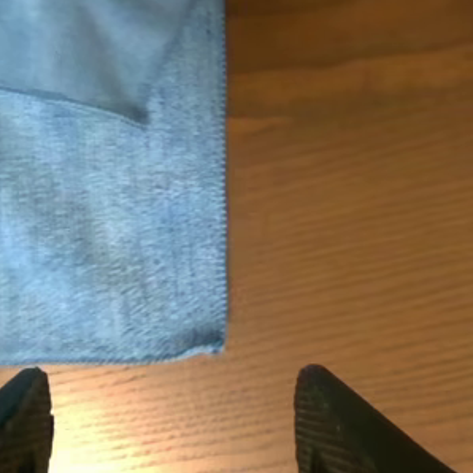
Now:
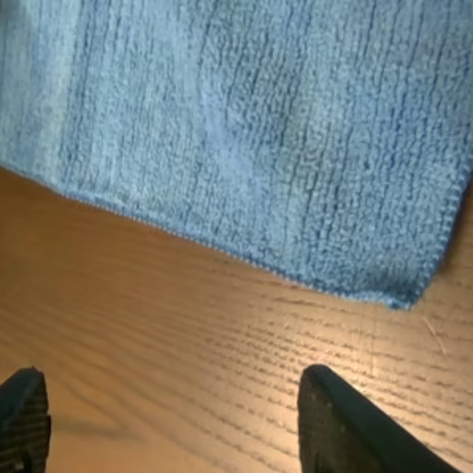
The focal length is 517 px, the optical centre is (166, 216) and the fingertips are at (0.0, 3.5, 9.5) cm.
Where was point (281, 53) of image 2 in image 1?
[67, 192]
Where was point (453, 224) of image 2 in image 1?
[226, 285]
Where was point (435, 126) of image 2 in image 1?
[195, 224]
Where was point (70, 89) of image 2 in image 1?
out of view
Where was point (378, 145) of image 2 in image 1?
[161, 245]
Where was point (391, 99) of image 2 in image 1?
[161, 212]
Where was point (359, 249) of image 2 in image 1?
[171, 321]
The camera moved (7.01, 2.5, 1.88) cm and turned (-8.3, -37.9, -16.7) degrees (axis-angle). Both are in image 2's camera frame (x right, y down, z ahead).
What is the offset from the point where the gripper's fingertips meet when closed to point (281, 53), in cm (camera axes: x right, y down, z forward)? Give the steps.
Match in image 1: (67, 192)
Lens distortion: small
Without the rotation = (67, 192) rotated by (8.3, 37.9, 16.7) degrees = (453, 132)
Disparity in x = 453 - 281 = 172 px
Pixels from centre = 453 - 166 = 287 px
Depth = (focal length · move right - pixels from centre · move ahead) / disparity = (517 · 7.01 - 287 · 1.88) / 172 = (3624.17 - 539.56) / 172 = 3084.61 / 172 = 17.9 cm
Right of the camera = (x - centre x) · depth / focal length = (281 - 166) · 17.9 / 517 = 4.0 cm
Down from the camera = (y - centre y) · depth / focal length = (53 - 216) · 17.9 / 517 = -5.6 cm
Offset = (right, down, depth) - fingertips = (4.0, -5.6, 17.9) - (0.0, 3.5, 9.5) = (4.0, -9.1, 8.4) cm
Between the fingers? no
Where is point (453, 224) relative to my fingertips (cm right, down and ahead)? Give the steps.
Match in image 1: (226, 285)
Lens distortion: small
Without the rotation = (226, 285) rotated by (8.3, 37.9, 16.7) degrees = (640, 301)
Disparity in x = 640 - 453 = 187 px
Pixels from centre = 640 - 166 = 474 px
Depth = (focal length · move right - pixels from centre · move ahead) / disparity = (517 · 7.01 - 474 · 1.88) / 187 = (3624.17 - 891.12) / 187 = 2733.05 / 187 = 14.6 cm
Right of the camera = (x - centre x) · depth / focal length = (453 - 166) · 14.6 / 517 = 8.1 cm
Down from the camera = (y - centre y) · depth / focal length = (224 - 216) · 14.6 / 517 = 0.2 cm
Offset = (right, down, depth) - fingertips = (8.1, 0.2, 14.6) - (0.0, 3.5, 9.5) = (8.1, -3.3, 5.1) cm
Between the fingers? no
